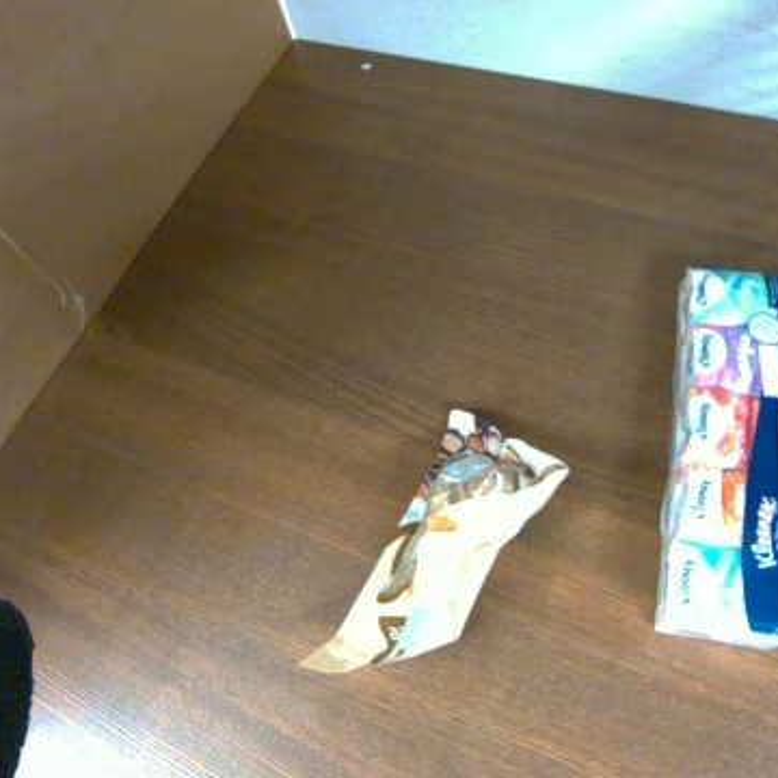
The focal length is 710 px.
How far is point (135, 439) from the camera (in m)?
0.601
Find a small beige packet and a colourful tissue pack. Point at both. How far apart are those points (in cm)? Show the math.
Small beige packet: at (493, 483), depth ≈ 47.8 cm
Colourful tissue pack: at (722, 571), depth ≈ 43.1 cm
Offset in the image plane ≈ 14.7 cm
Depth offset = 47.8 - 43.1 = 4.7 cm
Straight-line distance = sqrt(offset in the image plane^2 + depth offset^2) = sqrt(14.7^2 + 4.7^2) = 15.4 cm
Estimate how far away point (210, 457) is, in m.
0.583
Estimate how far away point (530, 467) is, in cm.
47.4
